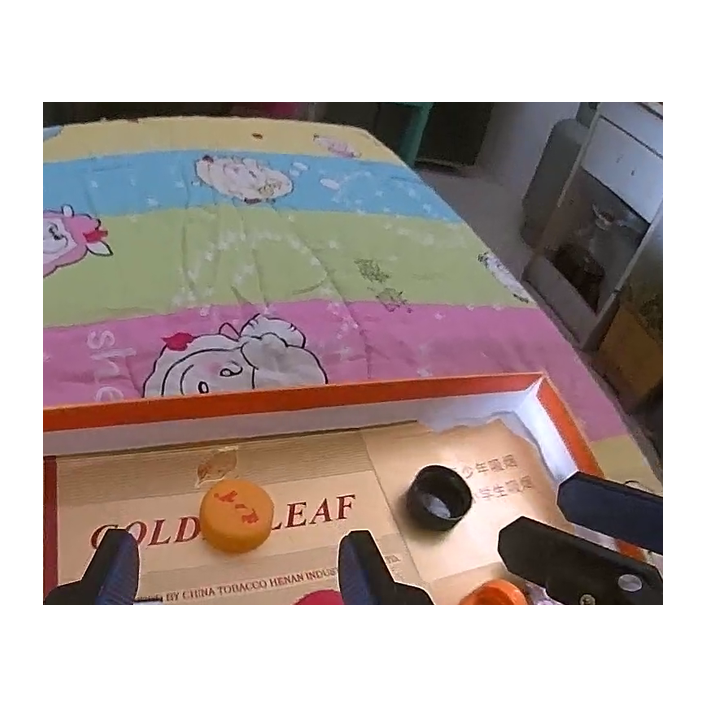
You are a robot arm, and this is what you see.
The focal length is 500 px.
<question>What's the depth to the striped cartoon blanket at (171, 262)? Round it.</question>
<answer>roughly 31 centimeters</answer>
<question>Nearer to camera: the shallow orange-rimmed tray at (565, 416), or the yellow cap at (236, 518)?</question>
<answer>the yellow cap</answer>
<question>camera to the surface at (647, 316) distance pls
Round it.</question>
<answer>roughly 118 centimeters</answer>
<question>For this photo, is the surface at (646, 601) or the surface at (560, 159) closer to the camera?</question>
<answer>the surface at (646, 601)</answer>
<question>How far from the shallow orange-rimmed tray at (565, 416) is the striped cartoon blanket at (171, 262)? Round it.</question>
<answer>roughly 26 centimeters</answer>
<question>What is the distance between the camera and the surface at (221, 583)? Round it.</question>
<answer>roughly 17 centimeters</answer>
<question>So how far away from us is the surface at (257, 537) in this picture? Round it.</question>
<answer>roughly 18 centimeters</answer>
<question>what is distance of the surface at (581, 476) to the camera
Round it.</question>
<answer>roughly 16 centimeters</answer>
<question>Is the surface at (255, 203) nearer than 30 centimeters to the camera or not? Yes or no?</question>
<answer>no</answer>
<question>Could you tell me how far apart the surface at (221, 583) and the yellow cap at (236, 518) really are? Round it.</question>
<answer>roughly 3 centimeters</answer>
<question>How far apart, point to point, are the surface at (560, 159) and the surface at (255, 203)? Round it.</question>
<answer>roughly 148 centimeters</answer>
